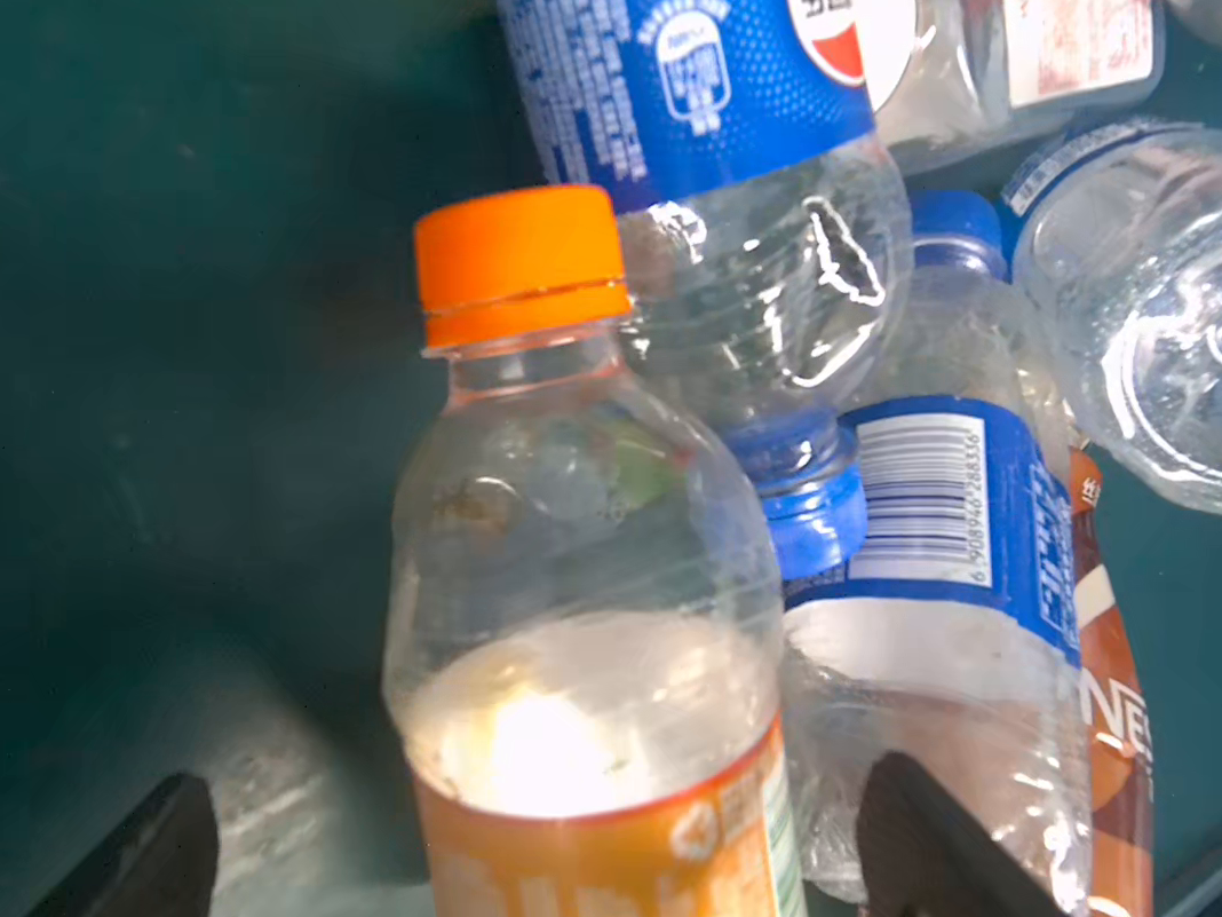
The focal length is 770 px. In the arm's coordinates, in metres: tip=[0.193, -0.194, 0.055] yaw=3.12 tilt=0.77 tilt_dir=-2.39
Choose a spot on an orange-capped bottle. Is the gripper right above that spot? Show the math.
Orange-capped bottle: pixel (592, 831)
Going straight down, the gripper lands at: (518, 798)
Gap right in the image ≈ 0.002 m
Gap up in the image ≈ 0.000 m
Image right, in the arm's axes = (cos(yaw), sin(yaw)) = (cos(3.12), sin(3.12)) = (-1.000, 0.022)
Image up, in the arm's axes = (-sin(yaw), cos(yaw)) = (-0.022, -1.000)
Move = gap right · image right + gap up · image up = 0.002 · (-1.000, 0.022) + 0.000 · (-0.022, -1.000) = (-0.002, 0.000) m
Goal = tip + move = (0.193, -0.194) + (-0.002, 0.000) = (0.191, -0.194) m
Length of the move = √((-0.002)² + 0.000²) = 0.002 m
Lined up (within 0.02 m)? 0.002 < 0.02, so yes
